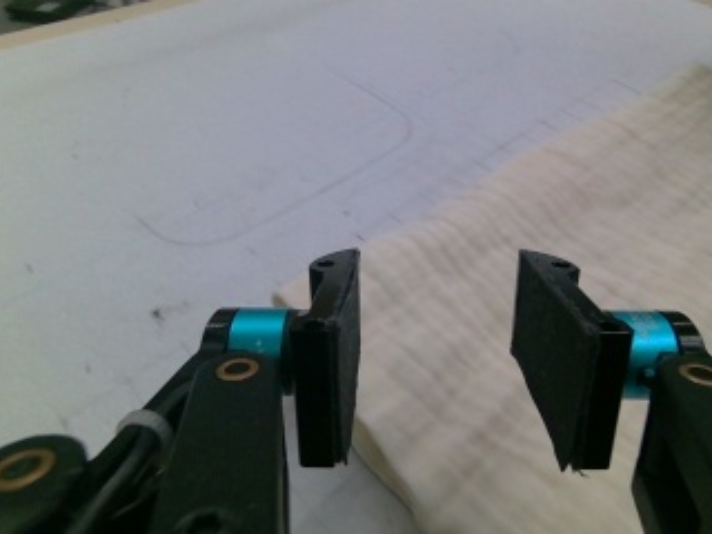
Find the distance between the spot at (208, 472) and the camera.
53 millimetres

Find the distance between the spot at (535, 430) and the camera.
145 millimetres

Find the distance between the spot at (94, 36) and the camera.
321 millimetres

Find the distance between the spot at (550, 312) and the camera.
84 millimetres

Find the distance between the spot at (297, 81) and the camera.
285 millimetres

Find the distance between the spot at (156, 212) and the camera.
210 millimetres

